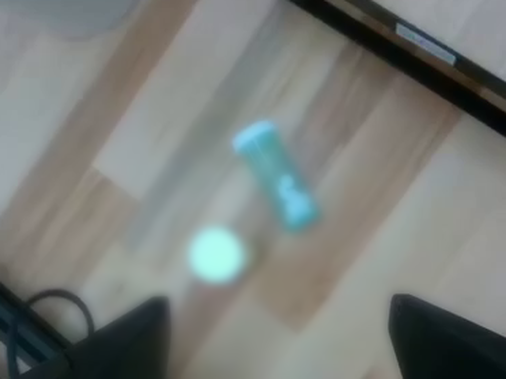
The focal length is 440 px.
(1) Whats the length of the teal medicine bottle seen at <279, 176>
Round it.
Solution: 7 centimetres
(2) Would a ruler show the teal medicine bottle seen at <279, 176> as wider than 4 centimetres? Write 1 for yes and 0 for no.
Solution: 0
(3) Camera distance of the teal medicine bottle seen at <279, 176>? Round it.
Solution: 26 centimetres
